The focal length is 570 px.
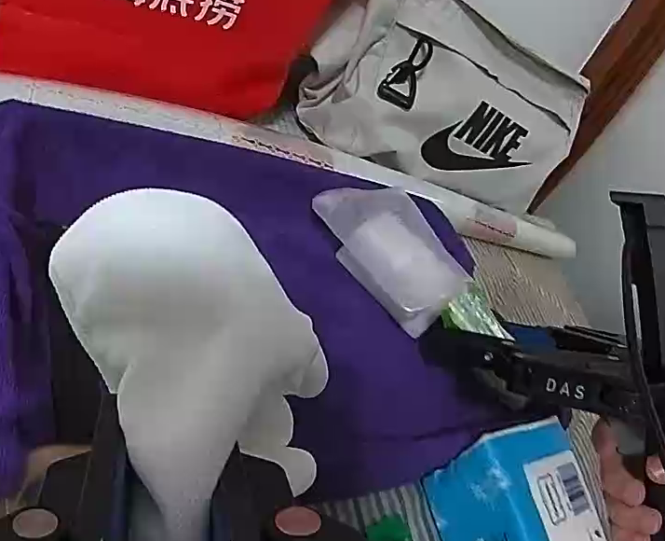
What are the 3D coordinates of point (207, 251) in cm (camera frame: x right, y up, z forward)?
(-2.4, 0.4, 10.9)

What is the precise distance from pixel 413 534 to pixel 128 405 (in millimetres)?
248

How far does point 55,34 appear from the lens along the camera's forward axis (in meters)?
0.326

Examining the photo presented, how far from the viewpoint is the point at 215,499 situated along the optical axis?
0.276ft

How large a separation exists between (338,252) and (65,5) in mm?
247

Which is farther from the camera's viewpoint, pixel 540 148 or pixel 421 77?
pixel 540 148

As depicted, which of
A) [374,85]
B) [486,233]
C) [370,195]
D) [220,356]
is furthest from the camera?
[486,233]

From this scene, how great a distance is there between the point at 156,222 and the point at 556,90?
1.827ft

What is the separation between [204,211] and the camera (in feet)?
0.388

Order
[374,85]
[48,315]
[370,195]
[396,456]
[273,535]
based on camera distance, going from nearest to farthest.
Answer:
1. [273,535]
2. [48,315]
3. [396,456]
4. [370,195]
5. [374,85]

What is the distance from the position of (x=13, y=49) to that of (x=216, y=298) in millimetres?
328

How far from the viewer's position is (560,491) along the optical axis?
0.932ft

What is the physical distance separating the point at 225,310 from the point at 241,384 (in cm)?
1.4

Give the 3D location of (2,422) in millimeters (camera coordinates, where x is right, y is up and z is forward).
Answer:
(-105, -51, 160)

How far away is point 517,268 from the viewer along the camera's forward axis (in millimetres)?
583

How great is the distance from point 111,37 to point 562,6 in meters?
0.555

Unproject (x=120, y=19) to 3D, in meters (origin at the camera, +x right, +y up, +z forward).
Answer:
(-0.132, 0.169, 0.336)

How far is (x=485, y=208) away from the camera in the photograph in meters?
0.533

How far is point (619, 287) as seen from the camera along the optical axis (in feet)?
2.339

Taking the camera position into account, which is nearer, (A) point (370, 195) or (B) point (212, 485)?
(B) point (212, 485)

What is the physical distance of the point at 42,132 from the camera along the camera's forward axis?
0.900ft

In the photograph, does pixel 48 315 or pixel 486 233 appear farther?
pixel 486 233

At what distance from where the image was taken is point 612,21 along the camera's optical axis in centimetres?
67.5
